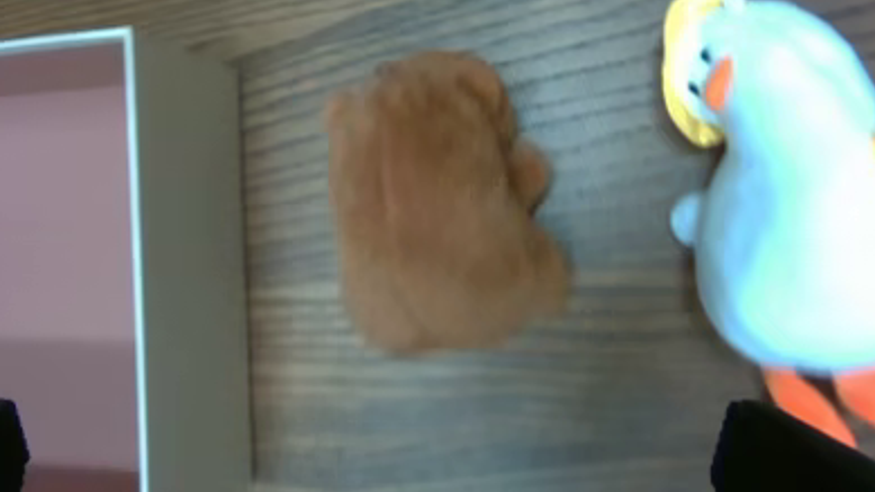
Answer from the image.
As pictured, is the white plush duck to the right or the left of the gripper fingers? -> Right
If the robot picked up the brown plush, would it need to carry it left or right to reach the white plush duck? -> Right
